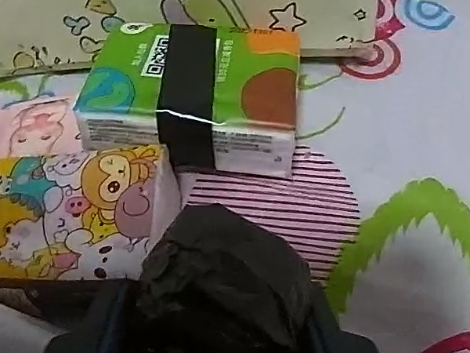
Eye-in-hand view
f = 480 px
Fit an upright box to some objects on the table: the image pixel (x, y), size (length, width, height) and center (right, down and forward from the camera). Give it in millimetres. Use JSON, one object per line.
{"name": "yellow cartoon tissue pack", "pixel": [223, 100], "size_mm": [69, 49, 34], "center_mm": [-13, -25, 168]}

